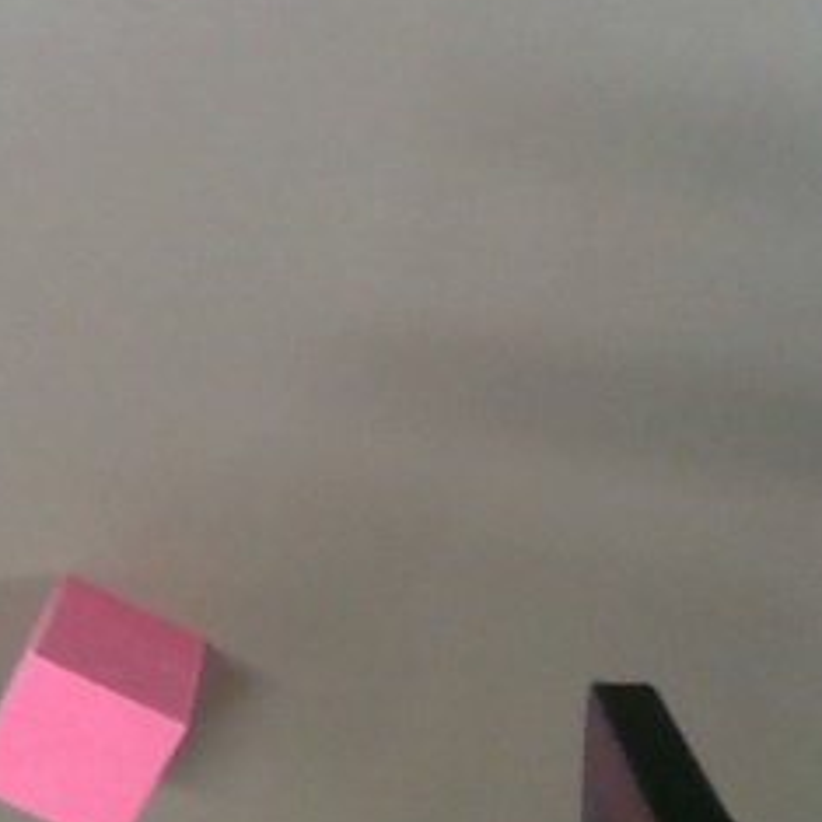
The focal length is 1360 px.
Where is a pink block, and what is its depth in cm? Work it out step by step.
Position in the image: (96, 711)
Endpoints: (45, 817), (142, 612)
Span in pixels = sqrt((142 - 45)^2 + (817 - 612)^2) = 227 px
Actual span: about 8.0 cm
Depth = focal length * actual span / span in pixels = 1360 * 8.0 / 227 = 47.9 cm
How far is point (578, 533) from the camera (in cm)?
50.8
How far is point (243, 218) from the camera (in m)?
0.484
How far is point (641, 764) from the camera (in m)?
0.131
